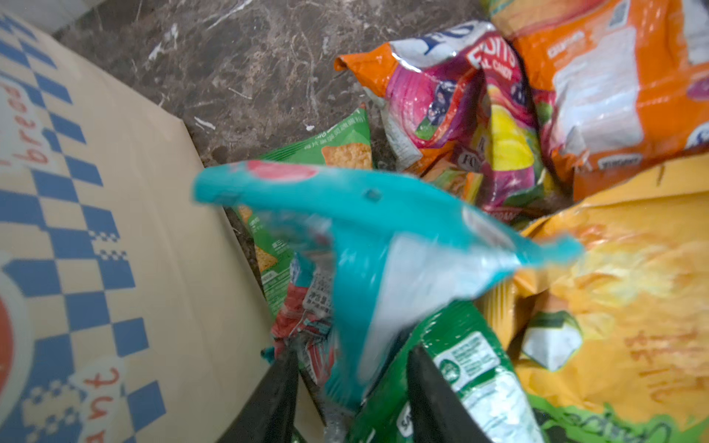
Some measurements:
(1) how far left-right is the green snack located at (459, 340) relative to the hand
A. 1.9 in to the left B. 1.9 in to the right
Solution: B
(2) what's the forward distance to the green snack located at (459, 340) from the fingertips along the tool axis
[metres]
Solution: 0.012 m
